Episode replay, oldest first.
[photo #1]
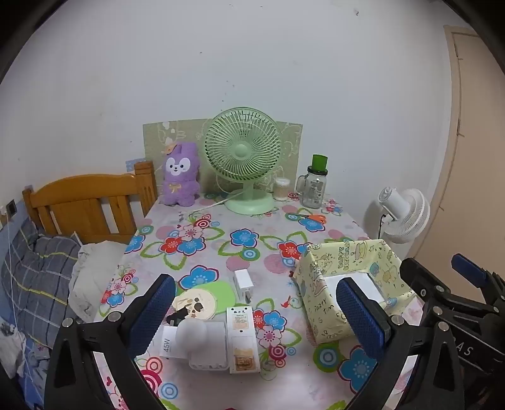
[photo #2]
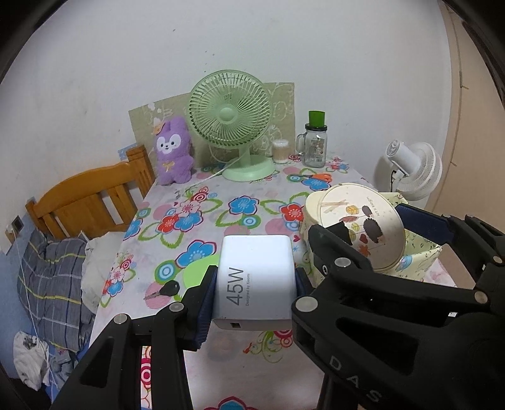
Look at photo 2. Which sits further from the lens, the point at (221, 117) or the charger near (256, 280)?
The point at (221, 117)
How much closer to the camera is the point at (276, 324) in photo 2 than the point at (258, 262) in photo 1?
34.6 cm
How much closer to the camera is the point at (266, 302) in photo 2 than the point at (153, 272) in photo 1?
28.6 cm
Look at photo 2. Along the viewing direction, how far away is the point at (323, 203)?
12.5 cm
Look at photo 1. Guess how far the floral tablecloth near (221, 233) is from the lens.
51.9 cm
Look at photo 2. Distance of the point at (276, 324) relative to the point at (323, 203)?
8.2 cm
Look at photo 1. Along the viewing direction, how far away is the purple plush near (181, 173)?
59.4 cm
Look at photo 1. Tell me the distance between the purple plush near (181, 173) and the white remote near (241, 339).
52.4 cm
